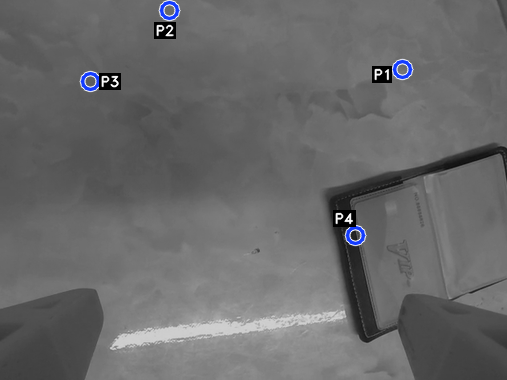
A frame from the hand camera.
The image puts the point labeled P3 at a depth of 175 mm.
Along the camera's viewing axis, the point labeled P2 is 186 mm out.
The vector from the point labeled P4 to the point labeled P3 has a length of 187 mm.
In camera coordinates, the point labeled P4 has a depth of 210 mm.
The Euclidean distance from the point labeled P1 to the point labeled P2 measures 164 mm.
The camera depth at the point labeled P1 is 228 mm.
